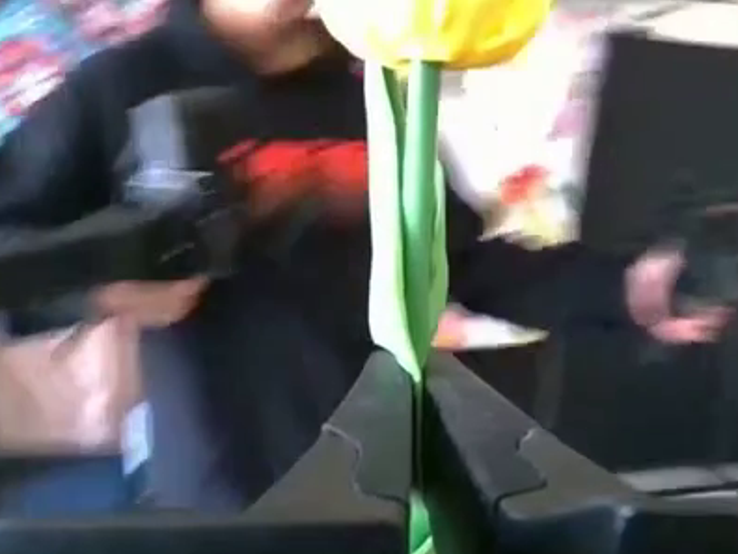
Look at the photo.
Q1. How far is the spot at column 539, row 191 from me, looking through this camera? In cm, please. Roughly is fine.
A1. Around 201cm.

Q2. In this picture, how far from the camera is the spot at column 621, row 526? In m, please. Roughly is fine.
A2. 0.04m, roughly.

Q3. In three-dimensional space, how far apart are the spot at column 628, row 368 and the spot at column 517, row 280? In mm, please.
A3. The distance is about 1865mm.

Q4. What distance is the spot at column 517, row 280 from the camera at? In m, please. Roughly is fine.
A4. Depth: 0.68m.

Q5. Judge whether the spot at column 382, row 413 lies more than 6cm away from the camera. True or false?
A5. True.

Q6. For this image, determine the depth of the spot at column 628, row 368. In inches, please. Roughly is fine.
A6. About 91in.

